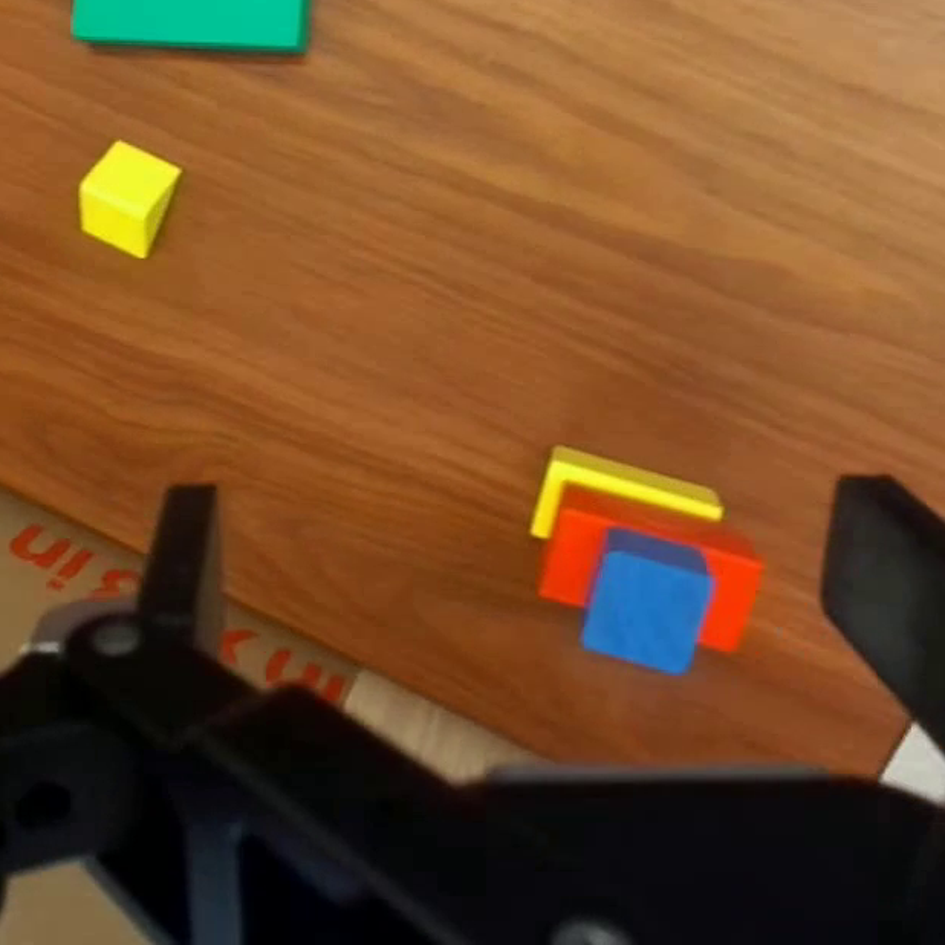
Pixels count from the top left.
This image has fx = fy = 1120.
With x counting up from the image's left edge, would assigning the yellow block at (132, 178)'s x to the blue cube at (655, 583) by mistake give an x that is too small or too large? too small
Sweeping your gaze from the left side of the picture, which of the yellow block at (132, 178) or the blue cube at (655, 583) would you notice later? the blue cube
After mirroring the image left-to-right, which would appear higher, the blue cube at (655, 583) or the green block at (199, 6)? the green block
